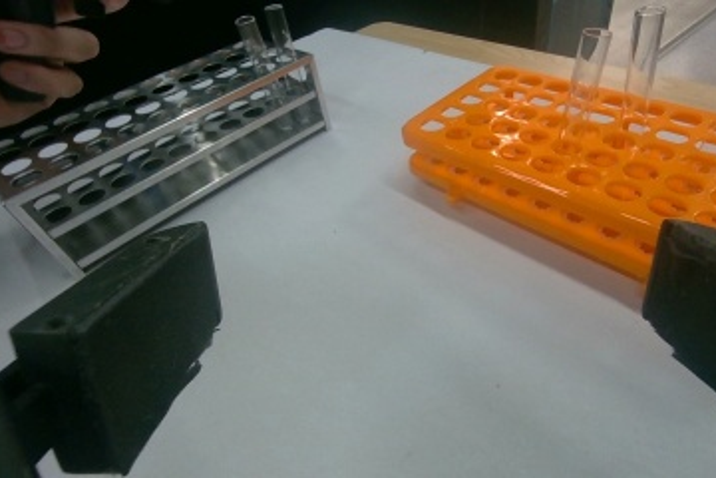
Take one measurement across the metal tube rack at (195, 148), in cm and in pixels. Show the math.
Actual size ≈ 24.0 cm
Edge pixels: (18, 220), (308, 54)
Size in the image = √((308 − 18)² + (220 − 54)²) = 334 px
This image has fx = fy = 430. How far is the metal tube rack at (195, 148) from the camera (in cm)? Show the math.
Distance = focal length × actual size ÷ size in the image = 430 × 24.0 ÷ 334 = 30.9 cm
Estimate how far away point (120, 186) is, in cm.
31.5
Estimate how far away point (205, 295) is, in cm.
8.1
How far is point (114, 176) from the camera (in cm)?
32.2
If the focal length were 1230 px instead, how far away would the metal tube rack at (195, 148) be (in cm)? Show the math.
Distance = focal length × actual size ÷ size in the image = 1230 × 24.0 ÷ 334 = 88.4 cm
